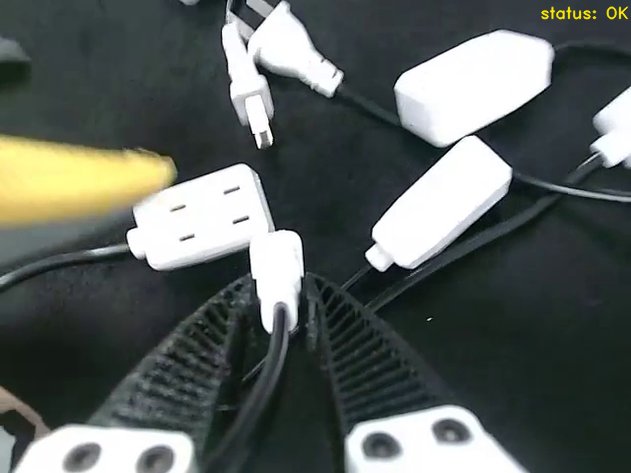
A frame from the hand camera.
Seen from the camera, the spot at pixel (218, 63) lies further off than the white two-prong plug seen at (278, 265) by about 6.4 cm.
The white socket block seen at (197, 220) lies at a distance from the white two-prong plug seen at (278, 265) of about 5.3 cm.
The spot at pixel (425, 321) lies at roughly 17.7 cm from the camera.
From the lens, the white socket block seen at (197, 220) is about 16.8 cm away.
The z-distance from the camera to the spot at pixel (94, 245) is 19.1 cm.
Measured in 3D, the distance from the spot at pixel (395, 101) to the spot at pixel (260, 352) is 11.6 cm.
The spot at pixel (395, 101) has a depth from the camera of 18.5 cm.
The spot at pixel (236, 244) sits 16.8 cm from the camera.
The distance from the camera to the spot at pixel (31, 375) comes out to 18.9 cm.
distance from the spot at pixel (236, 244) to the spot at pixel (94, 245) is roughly 6.8 cm
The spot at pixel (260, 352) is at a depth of 17.8 cm.
